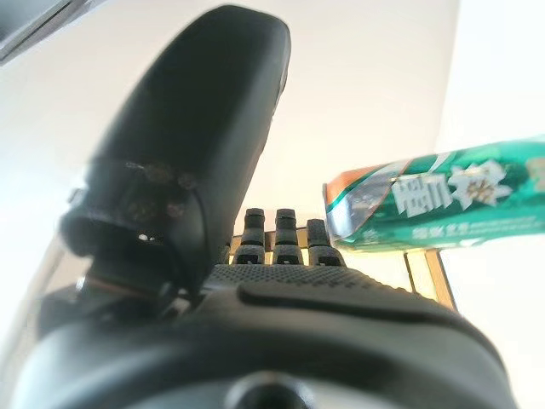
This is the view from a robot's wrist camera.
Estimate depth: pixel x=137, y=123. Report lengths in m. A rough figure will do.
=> 0.06 m
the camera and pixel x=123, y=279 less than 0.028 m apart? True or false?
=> False
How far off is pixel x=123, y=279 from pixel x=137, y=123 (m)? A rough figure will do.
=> 0.03 m
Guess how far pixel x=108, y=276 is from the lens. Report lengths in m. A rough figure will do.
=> 0.05 m
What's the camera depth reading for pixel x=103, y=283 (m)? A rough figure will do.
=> 0.05 m
